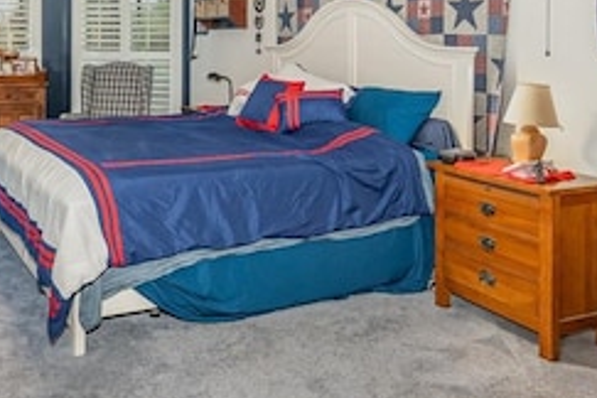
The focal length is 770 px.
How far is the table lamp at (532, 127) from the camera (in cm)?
330.7
